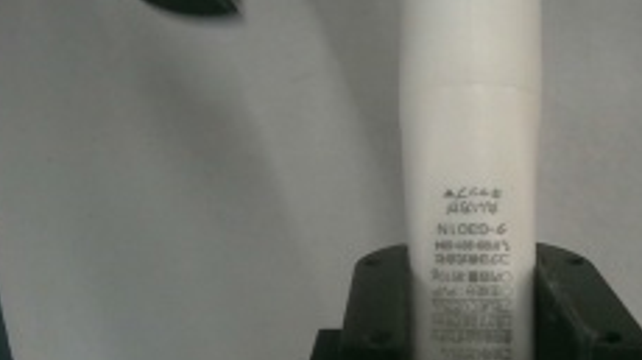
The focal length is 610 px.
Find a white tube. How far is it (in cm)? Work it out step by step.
Position in the image: (473, 207)
Opposite edges: (408, 242), (534, 242)
Apparent span = 534 - 408 = 126 px
Real span ~ 1.7 cm
Distance = focal length * real span / apparent span = 610 * 1.7 / 126 = 8.2 cm
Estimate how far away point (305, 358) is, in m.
0.15
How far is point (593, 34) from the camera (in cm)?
15.1
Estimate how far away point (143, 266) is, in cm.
15.6
